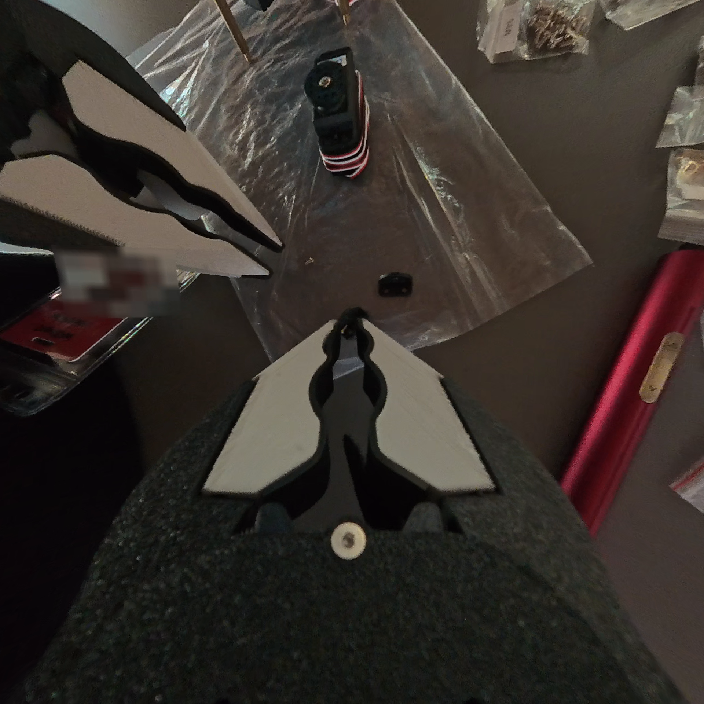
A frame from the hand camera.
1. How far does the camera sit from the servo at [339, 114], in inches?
5.6in.
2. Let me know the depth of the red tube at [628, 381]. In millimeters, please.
124mm.
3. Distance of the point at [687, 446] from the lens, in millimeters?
129mm.
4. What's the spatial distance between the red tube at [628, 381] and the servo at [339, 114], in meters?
0.177m.
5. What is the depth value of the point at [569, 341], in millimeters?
144mm.
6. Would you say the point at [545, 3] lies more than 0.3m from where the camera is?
No.
